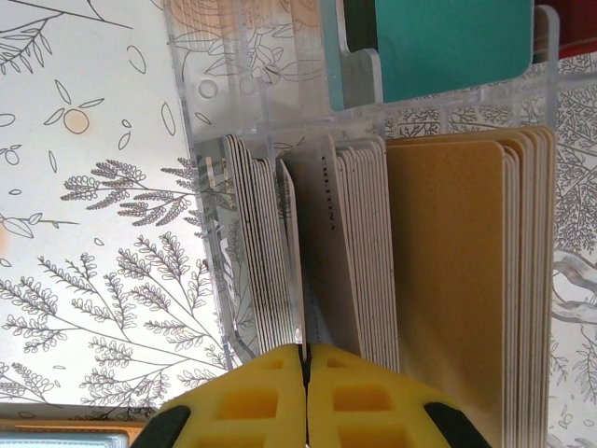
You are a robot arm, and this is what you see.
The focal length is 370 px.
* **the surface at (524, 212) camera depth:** 6.6 cm
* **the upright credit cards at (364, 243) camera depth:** 8.6 cm
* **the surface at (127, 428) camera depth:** 16.4 cm
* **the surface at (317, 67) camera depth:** 15.1 cm
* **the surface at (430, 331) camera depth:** 8.9 cm
